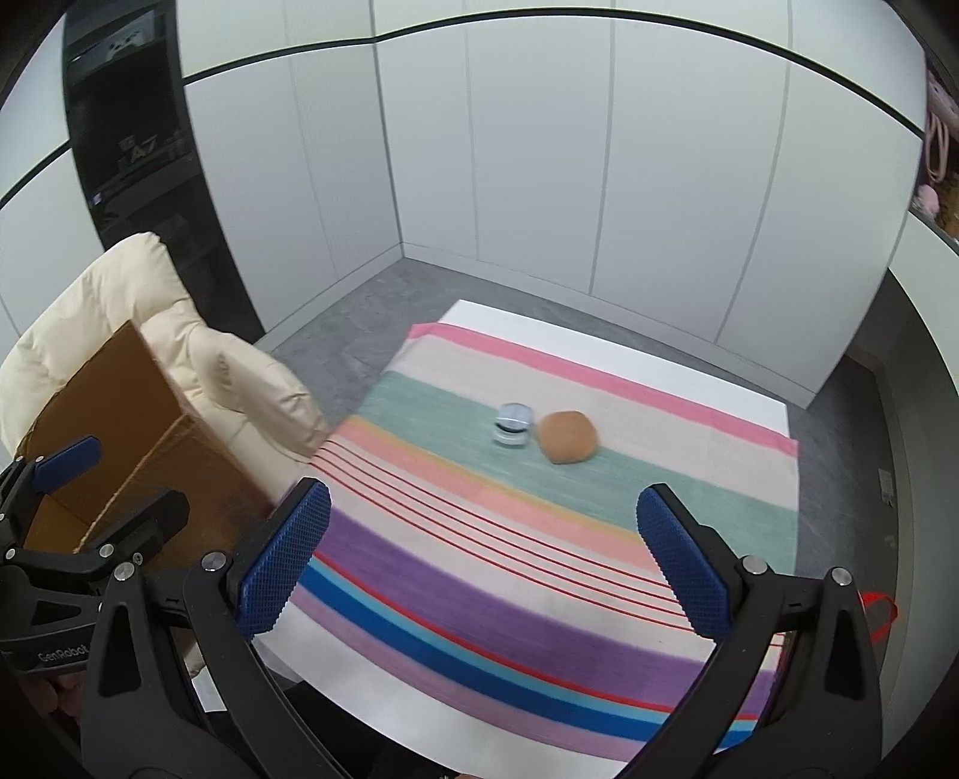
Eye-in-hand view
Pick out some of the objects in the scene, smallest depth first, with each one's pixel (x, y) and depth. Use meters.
- striped tablecloth: [489, 609], 0.277 m
- round brown object: [564, 437], 0.385 m

